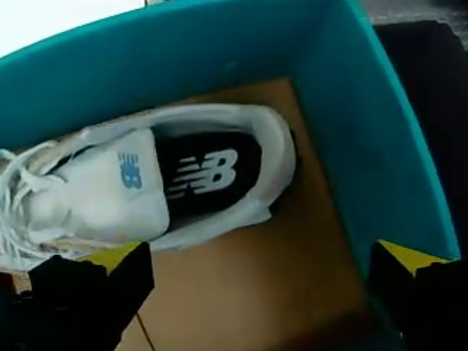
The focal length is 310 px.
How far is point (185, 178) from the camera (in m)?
0.22
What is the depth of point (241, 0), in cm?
17.0
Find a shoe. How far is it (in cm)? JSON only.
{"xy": [172, 176], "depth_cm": 21.9}
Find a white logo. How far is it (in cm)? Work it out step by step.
Pixel: (204, 176)
Edges: (174, 179), (232, 168)
Span in pixels = √((232 - 174)² + (179 - 168)²) = 59 px
Physical span ≈ 4.5 cm
Distance = focal length · physical span / span in pixels = 310 · 4.5 / 59 = 23.6 cm
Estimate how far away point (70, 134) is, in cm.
25.3
